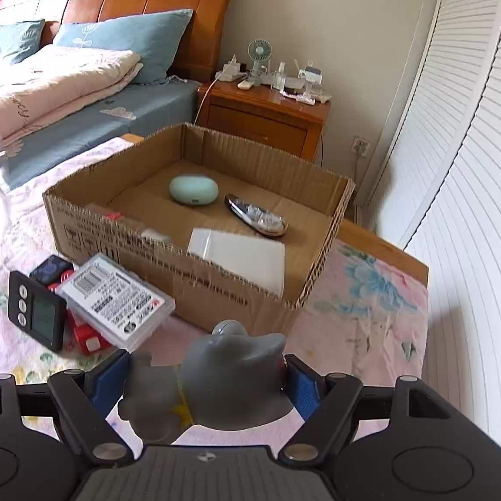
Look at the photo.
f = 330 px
(1) From where this photo was taken, how far away is the grey figurine at pixel <213, 385>?
A: 176 mm
B: 112 mm
Solution: B
(2) Tell me the distance from the viewpoint to the open cardboard box at pixel <113, 239>.
A: 557 mm
B: 257 mm
C: 54 mm
D: 118 mm
Solution: B
(3) From the image, estimate how long the mint oval case at pixel <194, 189> really is.
A: 237 mm
B: 118 mm
C: 59 mm
Solution: C
(4) the mint oval case at pixel <194, 189> or the black timer at pixel <37, 311> nearer to camera
A: the mint oval case
B: the black timer
Solution: B
